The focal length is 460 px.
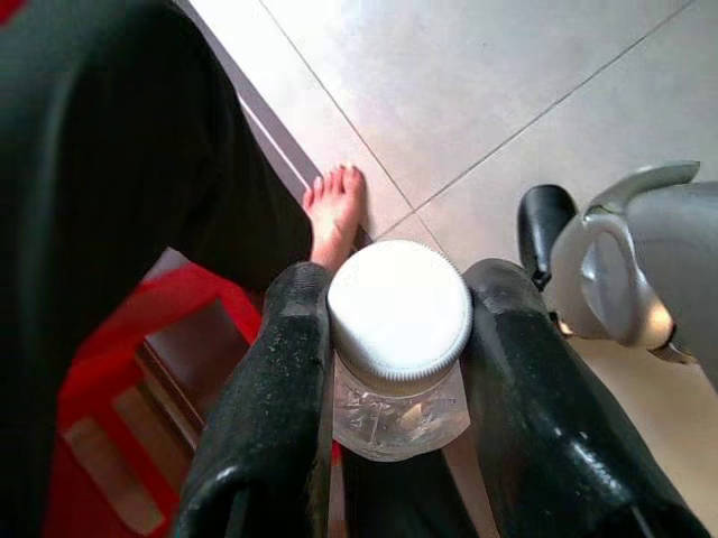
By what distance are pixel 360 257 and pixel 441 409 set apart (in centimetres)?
4.8

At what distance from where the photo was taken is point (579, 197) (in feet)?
2.010

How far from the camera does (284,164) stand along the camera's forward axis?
709mm

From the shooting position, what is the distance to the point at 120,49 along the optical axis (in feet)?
0.658

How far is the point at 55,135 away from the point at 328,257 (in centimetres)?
41.4

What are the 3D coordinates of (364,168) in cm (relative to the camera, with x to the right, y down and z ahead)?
(0.0, -14.8, 67.7)

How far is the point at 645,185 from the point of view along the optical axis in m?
0.260

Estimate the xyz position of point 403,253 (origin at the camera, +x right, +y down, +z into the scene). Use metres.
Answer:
(0.008, -0.003, 0.090)

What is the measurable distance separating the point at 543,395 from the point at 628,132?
64.6 cm

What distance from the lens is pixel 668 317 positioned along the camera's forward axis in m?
0.243

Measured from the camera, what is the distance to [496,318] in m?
0.075

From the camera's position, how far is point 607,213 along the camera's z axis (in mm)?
270

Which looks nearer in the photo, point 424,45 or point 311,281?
point 311,281

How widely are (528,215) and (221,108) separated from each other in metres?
0.450

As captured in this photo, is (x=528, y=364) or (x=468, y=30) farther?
(x=468, y=30)

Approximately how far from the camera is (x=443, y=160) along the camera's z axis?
0.647m

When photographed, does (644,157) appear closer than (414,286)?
No

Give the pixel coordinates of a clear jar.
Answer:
(399, 404)
